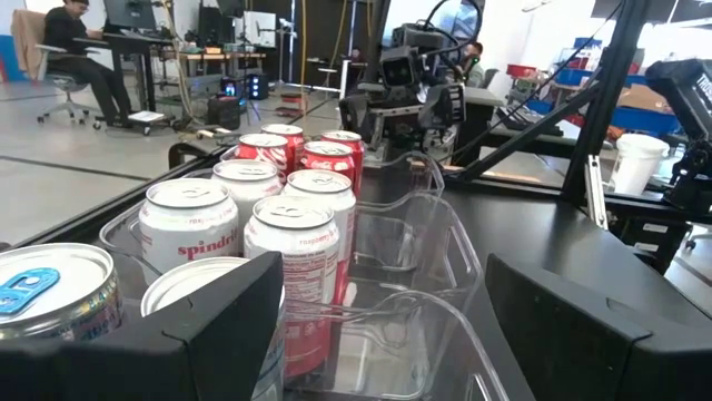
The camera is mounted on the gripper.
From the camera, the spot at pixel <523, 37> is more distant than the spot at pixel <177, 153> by 2.88 metres.
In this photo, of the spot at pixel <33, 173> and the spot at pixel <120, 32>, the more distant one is the spot at pixel <120, 32>.
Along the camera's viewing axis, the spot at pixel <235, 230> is 0.28 metres out.
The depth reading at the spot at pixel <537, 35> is 3.57 metres.
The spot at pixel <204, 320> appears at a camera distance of 0.06 metres.
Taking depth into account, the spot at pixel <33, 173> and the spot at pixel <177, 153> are 2.47 metres apart.
